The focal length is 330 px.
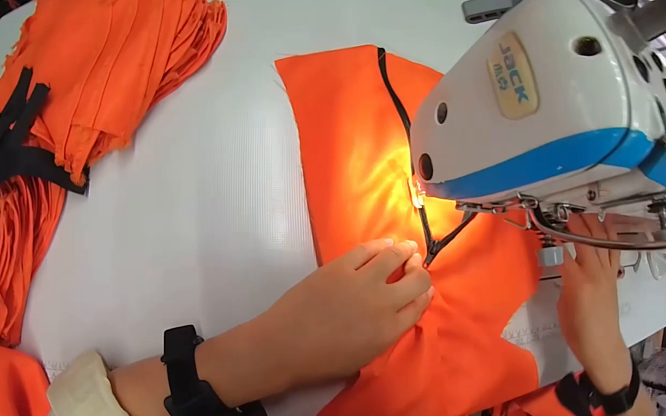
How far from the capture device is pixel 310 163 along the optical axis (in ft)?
0.871

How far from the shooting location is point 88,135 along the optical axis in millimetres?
206

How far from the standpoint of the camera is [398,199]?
28.0 cm

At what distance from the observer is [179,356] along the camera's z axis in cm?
17.9

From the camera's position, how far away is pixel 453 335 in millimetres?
250

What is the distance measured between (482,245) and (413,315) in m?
0.106

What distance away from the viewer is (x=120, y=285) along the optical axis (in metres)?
0.222

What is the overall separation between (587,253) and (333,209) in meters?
0.222

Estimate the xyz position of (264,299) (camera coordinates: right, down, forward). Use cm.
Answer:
(-5.4, 7.0, 25.0)

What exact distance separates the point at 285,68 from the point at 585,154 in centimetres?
25.8

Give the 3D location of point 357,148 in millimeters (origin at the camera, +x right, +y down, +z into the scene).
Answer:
(20, -49, 268)

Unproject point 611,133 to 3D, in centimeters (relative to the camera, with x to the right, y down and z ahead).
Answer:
(9.4, -3.0, 8.3)

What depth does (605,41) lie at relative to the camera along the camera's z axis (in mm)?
78

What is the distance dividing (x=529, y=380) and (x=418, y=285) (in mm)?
197

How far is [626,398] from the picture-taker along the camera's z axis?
0.179 m

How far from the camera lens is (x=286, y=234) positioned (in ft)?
0.863
